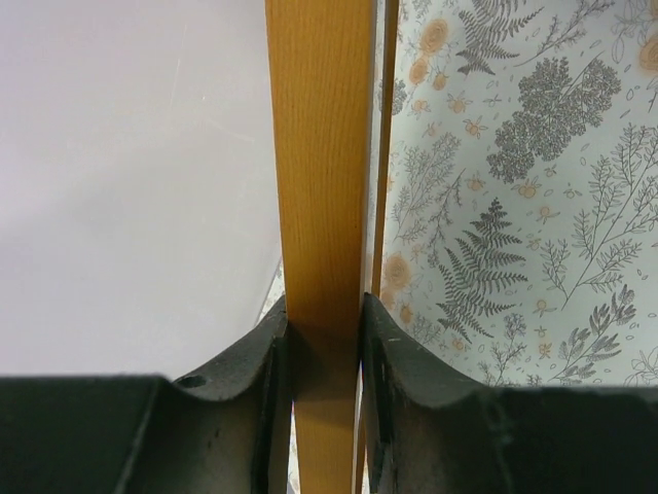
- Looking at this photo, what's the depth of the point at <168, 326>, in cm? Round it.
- 75 cm
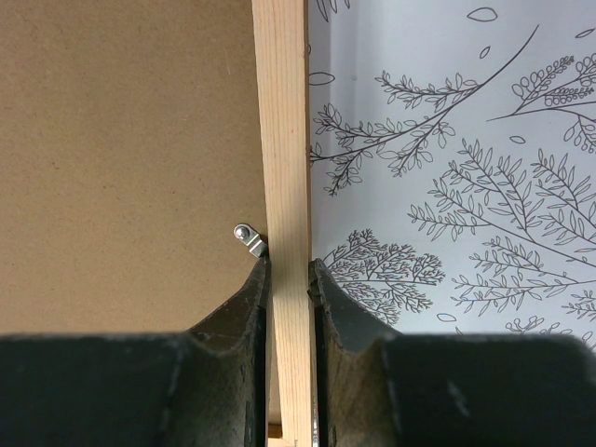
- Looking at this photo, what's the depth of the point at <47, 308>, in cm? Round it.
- 18 cm
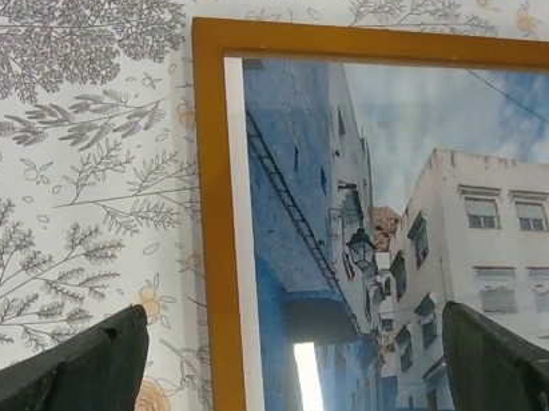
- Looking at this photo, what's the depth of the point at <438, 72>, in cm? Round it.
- 42 cm
